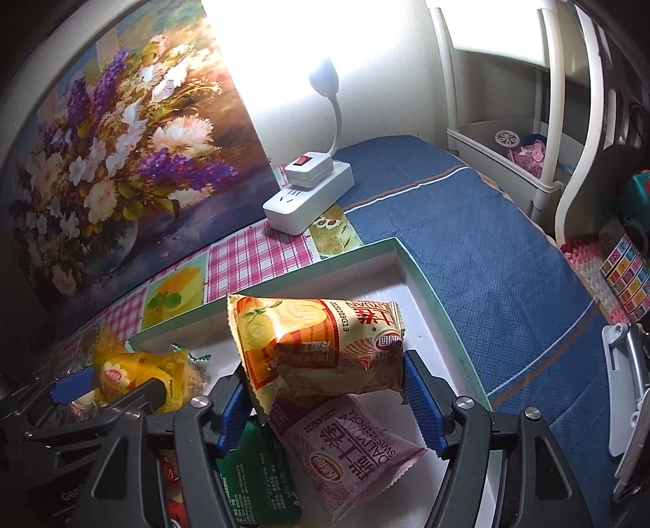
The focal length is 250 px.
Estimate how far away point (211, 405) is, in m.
0.071
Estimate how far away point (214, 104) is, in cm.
20.9
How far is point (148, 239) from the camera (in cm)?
27.7
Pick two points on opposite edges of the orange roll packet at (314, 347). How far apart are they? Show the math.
True size ≈ 4.4 cm
Edges: (312, 397), (316, 299)
Size in pixels = √((316 - 312)² + (397 - 299)²) = 98 px
